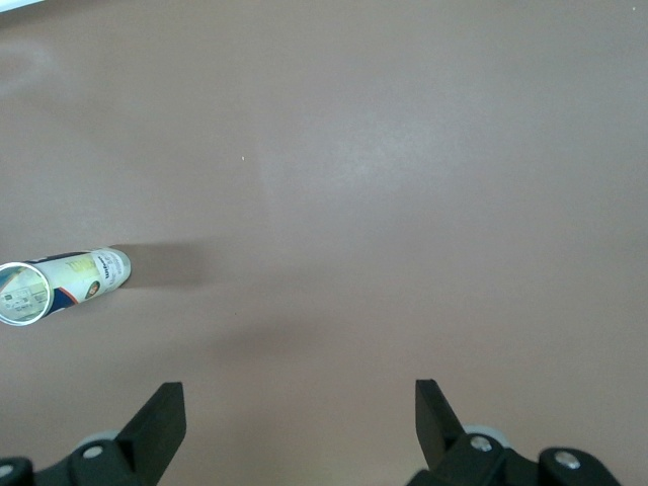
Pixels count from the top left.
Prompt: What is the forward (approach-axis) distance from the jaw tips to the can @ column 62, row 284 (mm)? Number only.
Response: 310

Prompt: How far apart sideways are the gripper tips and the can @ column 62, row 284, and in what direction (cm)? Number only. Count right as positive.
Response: -30.7

